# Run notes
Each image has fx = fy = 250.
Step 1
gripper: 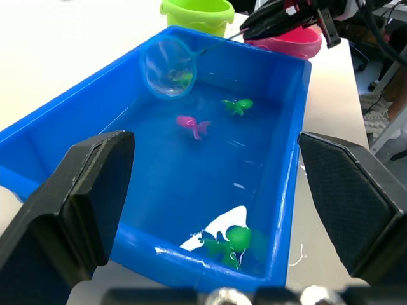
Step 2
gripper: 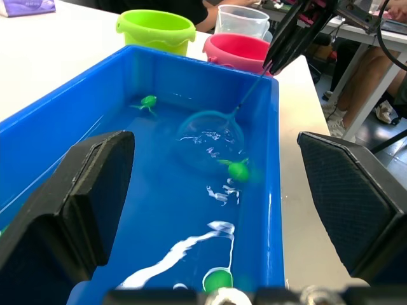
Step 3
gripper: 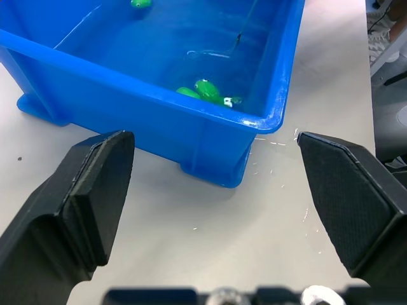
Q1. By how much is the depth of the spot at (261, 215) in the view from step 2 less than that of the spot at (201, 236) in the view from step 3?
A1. 2.8 cm

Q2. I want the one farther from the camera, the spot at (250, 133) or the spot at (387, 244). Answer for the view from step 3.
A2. The spot at (250, 133)

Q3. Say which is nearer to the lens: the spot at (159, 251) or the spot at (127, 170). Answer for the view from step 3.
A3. The spot at (127, 170)

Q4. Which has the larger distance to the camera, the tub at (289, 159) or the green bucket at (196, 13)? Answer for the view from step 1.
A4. The green bucket

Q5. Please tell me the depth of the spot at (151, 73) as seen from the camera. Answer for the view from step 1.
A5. Approx. 29.2 cm

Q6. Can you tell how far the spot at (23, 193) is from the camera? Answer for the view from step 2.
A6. Approx. 19.4 cm

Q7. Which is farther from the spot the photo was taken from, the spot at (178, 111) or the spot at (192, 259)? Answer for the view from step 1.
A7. The spot at (178, 111)

